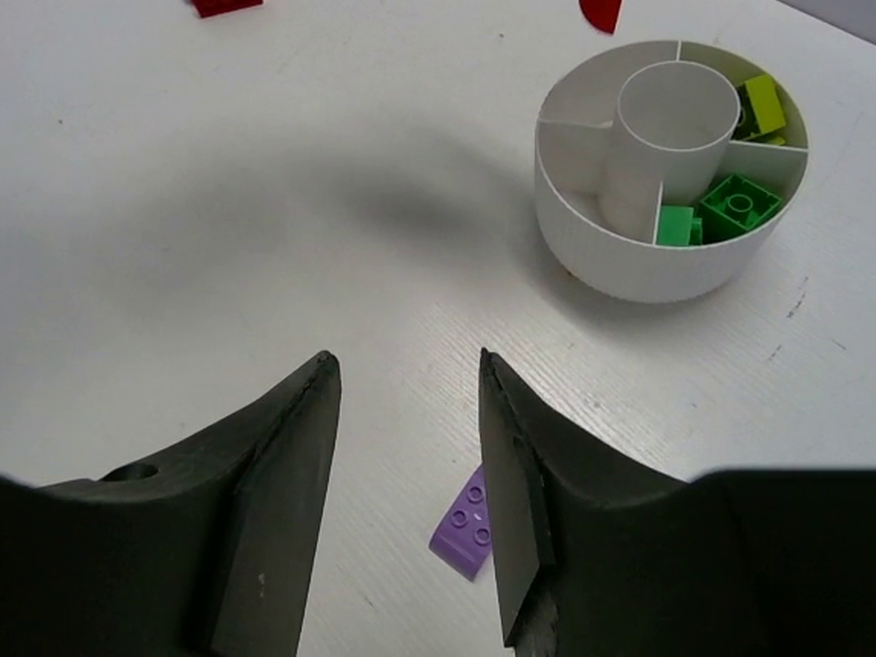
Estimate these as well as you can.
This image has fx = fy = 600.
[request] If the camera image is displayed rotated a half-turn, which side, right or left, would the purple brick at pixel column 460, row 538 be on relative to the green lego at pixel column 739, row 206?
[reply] right
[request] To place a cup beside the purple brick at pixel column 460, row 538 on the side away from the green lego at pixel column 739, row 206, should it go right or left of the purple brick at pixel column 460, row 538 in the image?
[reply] left
